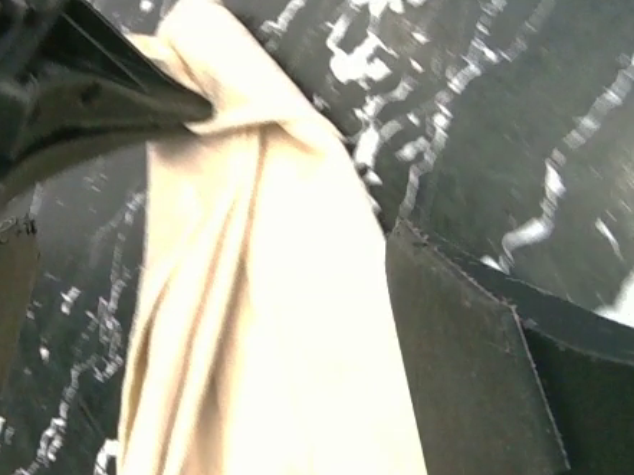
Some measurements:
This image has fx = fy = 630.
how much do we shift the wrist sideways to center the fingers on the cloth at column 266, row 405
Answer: That's 0.018 m to the right.
